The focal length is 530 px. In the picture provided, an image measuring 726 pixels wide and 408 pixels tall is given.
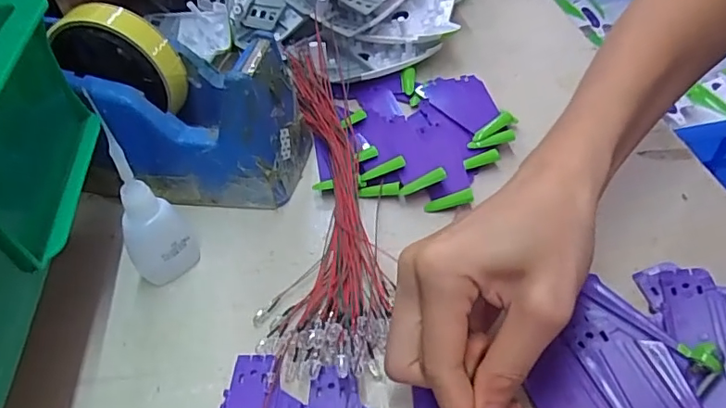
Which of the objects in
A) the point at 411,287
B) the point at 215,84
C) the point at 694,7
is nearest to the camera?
the point at 411,287

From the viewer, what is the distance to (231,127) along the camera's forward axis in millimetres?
305

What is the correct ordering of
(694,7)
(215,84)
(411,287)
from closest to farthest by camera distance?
(411,287) < (694,7) < (215,84)

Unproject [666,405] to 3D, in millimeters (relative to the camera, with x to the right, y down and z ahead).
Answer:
(134, 89, 232)

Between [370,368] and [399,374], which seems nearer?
[399,374]

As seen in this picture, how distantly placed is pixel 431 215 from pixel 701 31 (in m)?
0.184

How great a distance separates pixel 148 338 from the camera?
0.285 meters

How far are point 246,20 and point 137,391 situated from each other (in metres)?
0.318

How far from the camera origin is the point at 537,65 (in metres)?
0.439

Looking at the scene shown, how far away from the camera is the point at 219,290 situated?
30.5 cm

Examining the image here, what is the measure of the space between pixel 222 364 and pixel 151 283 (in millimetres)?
71

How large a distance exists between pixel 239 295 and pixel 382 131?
0.512 ft

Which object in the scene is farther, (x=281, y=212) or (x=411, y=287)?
(x=281, y=212)

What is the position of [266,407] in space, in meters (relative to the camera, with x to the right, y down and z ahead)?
(-0.046, 0.096, 0.249)

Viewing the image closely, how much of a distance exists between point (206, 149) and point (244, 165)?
25 mm

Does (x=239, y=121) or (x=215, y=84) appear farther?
(x=215, y=84)

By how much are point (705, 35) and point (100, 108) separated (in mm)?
351

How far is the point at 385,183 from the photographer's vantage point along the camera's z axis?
0.345m

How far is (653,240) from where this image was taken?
310 millimetres

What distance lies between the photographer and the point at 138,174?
1.121 feet

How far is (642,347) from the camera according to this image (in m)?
0.246

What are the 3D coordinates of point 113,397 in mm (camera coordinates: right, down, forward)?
(-124, 96, 261)

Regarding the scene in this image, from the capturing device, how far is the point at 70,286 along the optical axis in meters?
0.317
